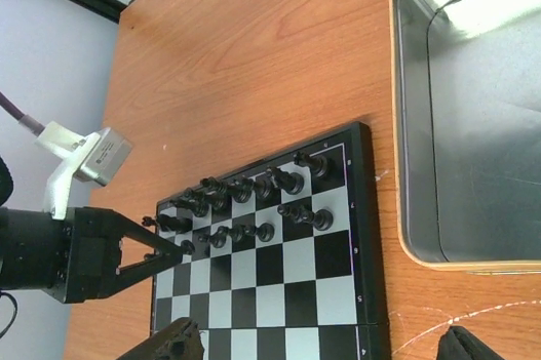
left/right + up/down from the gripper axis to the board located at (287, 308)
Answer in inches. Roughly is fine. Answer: Move 1 in to the left and 5 in down.
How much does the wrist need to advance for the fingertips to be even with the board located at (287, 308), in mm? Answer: 160 mm or so.
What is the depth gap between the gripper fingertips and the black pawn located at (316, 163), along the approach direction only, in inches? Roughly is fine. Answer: Roughly 8 in.
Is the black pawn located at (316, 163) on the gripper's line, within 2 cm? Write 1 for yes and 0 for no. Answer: 0
